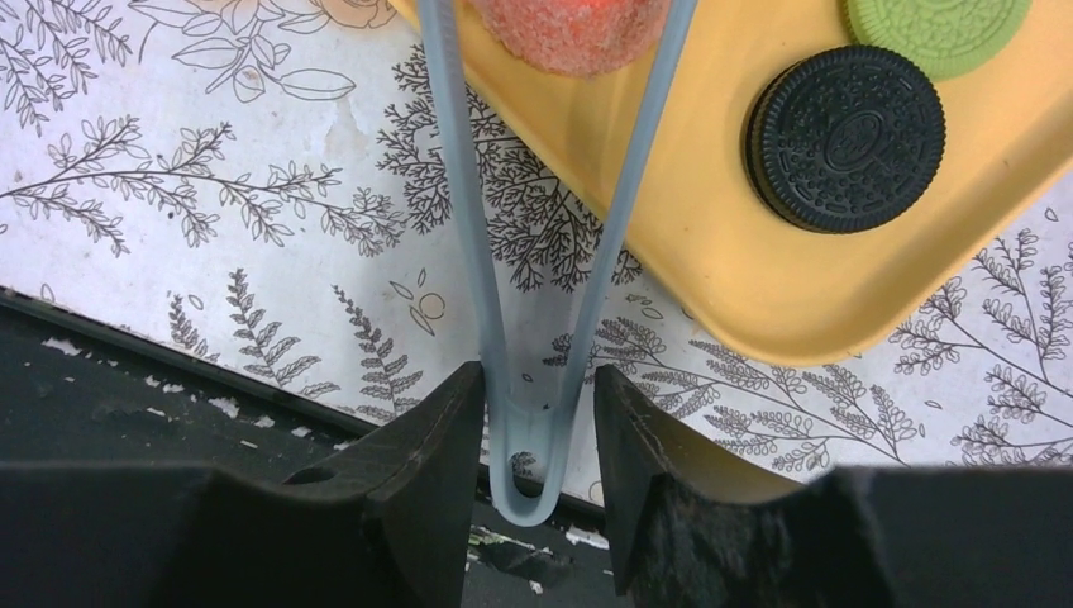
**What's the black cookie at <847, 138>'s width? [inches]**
1.9 inches

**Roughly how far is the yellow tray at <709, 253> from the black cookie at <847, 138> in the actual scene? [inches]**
1.7 inches

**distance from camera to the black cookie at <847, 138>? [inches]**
5.2 inches

